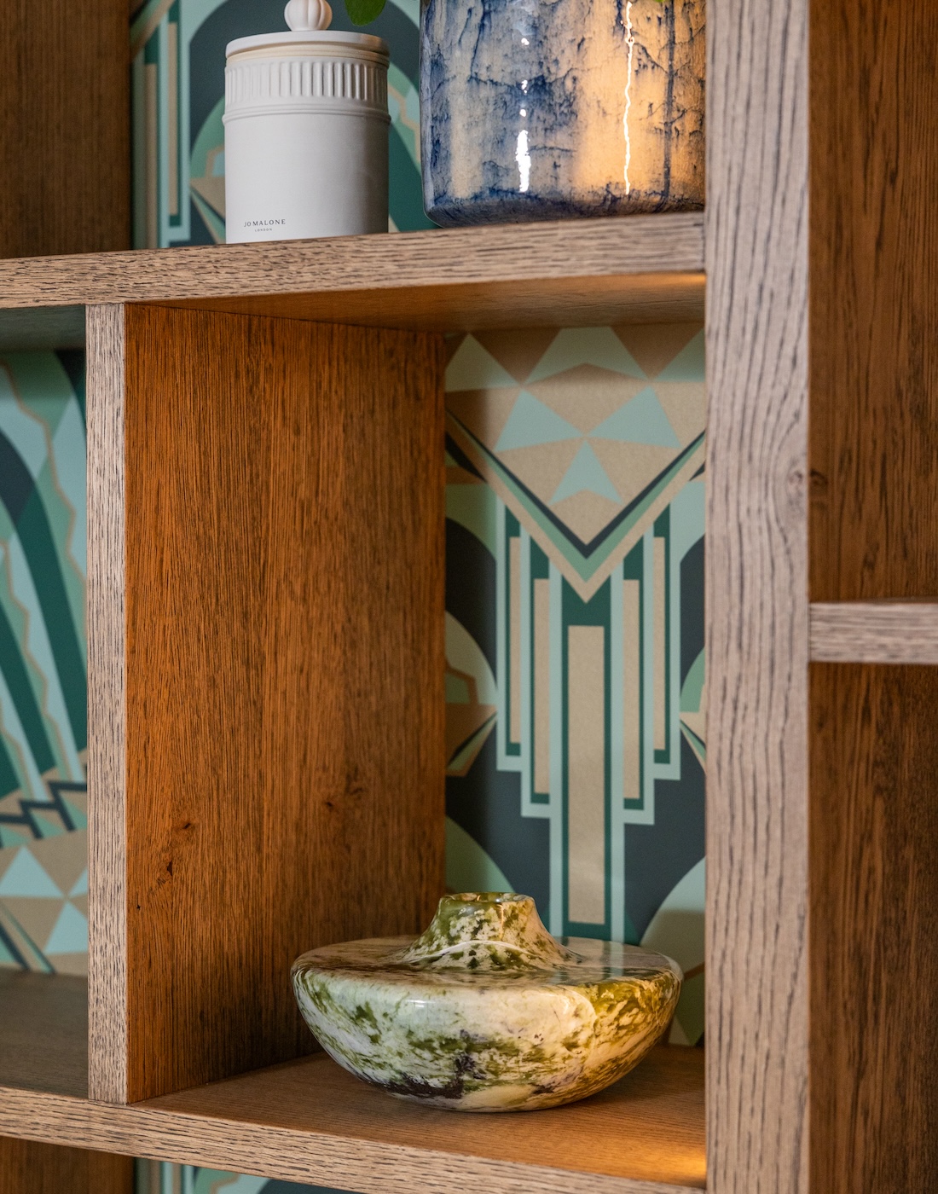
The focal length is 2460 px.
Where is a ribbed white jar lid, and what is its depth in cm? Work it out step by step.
Pixel: (310, 43)
Edge pixels: (228, 43), (387, 43)
Span in the image = 387 - 228 = 159 px
Real span: about 9.1 cm
Distance = focal length * real span / span in the image = 2460 * 9.1 / 159 = 140.8 cm
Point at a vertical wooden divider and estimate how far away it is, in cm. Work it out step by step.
Pixel: (256, 676)
Edge pixels: (220, 1076), (286, 324)
Span in the image = sqrt((286 - 220)^2 + (1076 - 324)^2) = 755 px
Real span: about 46.0 cm
Distance = focal length * real span / span in the image = 2460 * 46.0 / 755 = 149.9 cm
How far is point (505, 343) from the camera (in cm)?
164.8
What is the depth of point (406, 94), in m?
1.69
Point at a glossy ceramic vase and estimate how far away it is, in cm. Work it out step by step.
Pixel: (486, 1006)
Edge pixels: (299, 1003), (672, 1011)
Span in the image = sqrt((672 - 299)^2 + (1011 - 1003)^2) = 373 px
Real span: about 20.8 cm
Distance = focal length * real span / span in the image = 2460 * 20.8 / 373 = 137.2 cm
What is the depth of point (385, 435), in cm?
160.2
